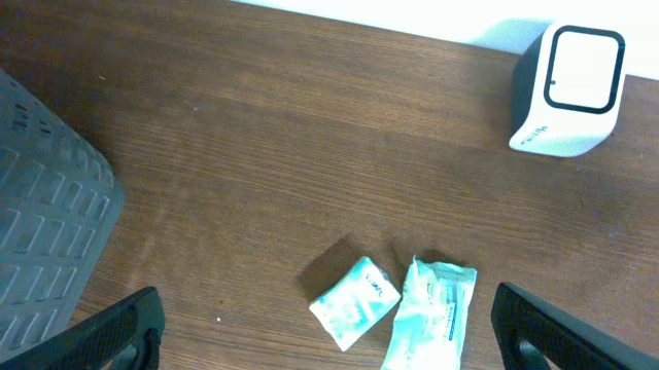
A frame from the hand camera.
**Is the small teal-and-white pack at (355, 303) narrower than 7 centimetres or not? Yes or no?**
yes

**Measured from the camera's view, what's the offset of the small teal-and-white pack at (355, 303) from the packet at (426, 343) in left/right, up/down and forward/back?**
left by 6.3 centimetres, then up by 3.1 centimetres, then forward by 1.6 centimetres

